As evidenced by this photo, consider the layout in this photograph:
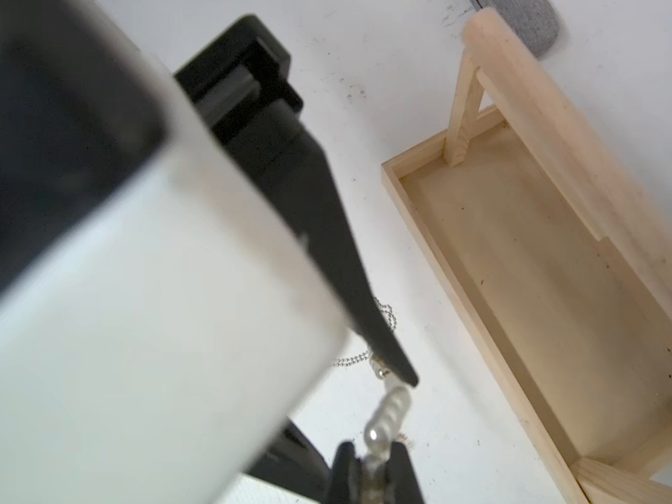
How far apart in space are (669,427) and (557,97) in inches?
12.56

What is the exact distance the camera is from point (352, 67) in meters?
0.46

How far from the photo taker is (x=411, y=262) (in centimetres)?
39.6

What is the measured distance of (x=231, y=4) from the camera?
1.641 feet

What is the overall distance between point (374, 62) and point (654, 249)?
38.4 cm

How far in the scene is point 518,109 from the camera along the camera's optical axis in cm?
16.6

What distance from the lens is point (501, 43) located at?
16.4 cm

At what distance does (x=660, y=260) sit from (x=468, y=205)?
0.888 ft

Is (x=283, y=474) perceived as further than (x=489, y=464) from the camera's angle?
No

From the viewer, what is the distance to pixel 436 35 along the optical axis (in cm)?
46.0

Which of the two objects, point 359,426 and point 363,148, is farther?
point 363,148

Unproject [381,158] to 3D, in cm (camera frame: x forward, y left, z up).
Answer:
(42.7, -4.9, 9.1)

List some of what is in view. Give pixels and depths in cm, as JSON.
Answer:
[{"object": "jewelry display stand", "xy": [542, 275], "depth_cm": 37.7}]

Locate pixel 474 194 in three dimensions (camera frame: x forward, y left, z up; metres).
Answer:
(0.403, -0.138, 0.054)

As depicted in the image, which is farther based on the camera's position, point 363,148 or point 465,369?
point 363,148

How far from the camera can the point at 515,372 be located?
1.177 feet

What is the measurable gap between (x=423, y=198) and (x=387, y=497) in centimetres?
34.9

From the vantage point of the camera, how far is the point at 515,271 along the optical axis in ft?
1.25
